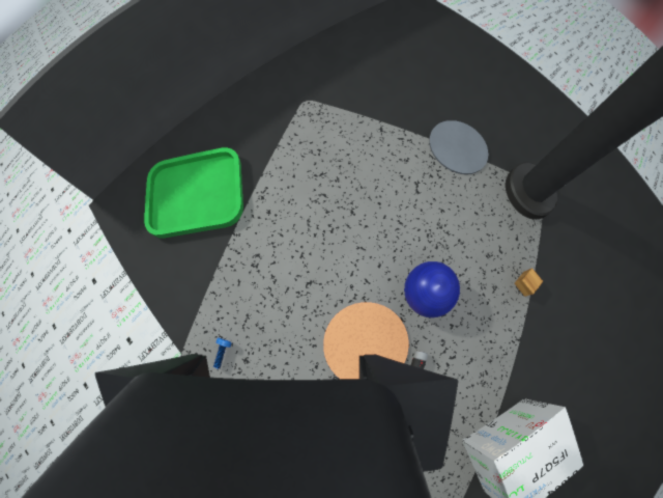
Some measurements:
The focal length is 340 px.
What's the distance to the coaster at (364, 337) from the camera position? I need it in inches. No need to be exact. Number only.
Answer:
15
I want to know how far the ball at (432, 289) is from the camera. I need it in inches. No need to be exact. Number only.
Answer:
14
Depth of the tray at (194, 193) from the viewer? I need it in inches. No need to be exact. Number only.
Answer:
18
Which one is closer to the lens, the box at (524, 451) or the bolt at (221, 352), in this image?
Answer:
box
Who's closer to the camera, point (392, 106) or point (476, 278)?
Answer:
point (476, 278)
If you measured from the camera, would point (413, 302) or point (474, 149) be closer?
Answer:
point (413, 302)
